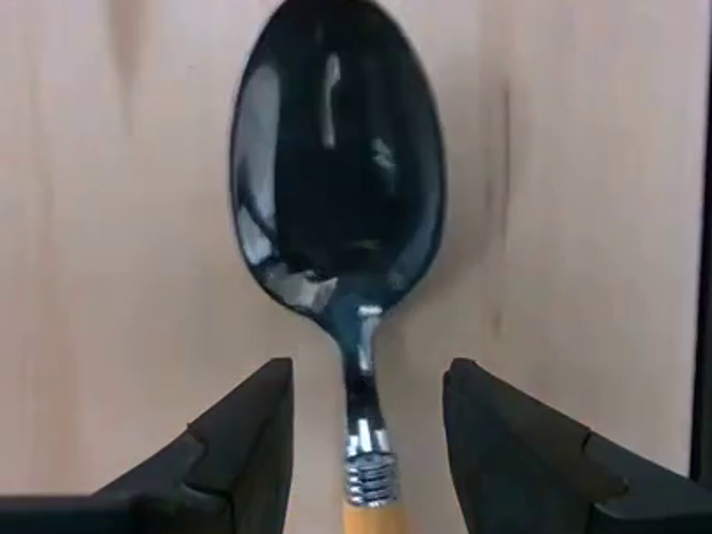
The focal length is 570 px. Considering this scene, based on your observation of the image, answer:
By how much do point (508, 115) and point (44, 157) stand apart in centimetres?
9.7

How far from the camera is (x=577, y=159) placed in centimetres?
13.0

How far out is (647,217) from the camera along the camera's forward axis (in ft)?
0.441

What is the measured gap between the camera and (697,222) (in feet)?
0.448

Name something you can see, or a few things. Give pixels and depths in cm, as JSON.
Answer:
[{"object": "spoon", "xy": [341, 161], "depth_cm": 10.1}]

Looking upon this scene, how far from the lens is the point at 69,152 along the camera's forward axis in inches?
4.43

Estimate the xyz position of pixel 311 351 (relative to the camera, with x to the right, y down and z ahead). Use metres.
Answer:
(-0.010, 0.019, 0.125)

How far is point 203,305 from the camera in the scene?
0.121 meters

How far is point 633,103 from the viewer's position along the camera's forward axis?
0.130 m

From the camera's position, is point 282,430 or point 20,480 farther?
point 20,480

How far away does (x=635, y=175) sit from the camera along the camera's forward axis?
0.435ft

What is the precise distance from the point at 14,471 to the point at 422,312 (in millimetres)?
96

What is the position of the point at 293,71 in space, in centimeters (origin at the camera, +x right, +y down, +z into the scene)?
(-1.1, -3.3, 9.8)

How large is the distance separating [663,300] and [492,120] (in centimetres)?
6.0

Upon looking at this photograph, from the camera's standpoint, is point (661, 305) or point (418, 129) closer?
point (418, 129)

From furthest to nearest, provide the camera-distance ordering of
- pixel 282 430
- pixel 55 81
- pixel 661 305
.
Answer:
pixel 661 305
pixel 55 81
pixel 282 430

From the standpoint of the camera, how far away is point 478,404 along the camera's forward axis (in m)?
0.086

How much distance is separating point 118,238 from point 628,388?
12.2 cm
